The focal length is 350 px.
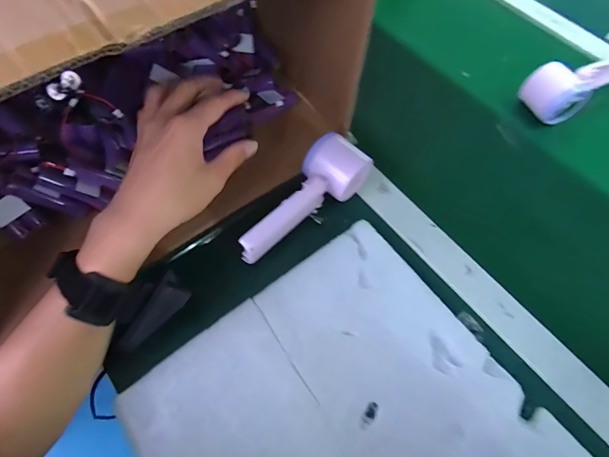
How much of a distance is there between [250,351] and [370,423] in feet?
0.38

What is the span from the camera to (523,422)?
0.29 m

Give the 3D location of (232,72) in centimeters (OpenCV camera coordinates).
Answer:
(-9.0, -19.6, 44.1)

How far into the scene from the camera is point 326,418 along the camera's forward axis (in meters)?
0.29

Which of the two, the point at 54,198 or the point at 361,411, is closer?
the point at 361,411

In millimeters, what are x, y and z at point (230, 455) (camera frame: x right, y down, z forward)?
(-57, 176, 273)

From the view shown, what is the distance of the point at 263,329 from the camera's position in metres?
0.32

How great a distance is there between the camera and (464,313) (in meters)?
0.34

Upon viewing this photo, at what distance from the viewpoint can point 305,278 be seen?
340 millimetres

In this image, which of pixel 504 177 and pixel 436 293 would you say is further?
pixel 504 177

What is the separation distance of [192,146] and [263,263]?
0.14m

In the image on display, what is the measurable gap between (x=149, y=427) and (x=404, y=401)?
8.30 inches

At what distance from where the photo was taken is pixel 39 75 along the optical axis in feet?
0.54

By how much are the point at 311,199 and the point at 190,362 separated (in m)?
0.18

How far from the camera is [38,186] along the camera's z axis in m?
0.33

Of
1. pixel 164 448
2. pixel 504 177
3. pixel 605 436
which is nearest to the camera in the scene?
pixel 164 448

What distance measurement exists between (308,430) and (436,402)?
11.1cm

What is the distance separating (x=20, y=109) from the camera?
315mm

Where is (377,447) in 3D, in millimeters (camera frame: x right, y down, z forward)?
(58, 176, 283)

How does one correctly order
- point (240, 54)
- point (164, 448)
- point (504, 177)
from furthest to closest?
1. point (504, 177)
2. point (240, 54)
3. point (164, 448)

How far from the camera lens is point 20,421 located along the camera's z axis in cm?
25.7

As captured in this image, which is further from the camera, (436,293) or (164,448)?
(436,293)

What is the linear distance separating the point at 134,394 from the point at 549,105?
550mm
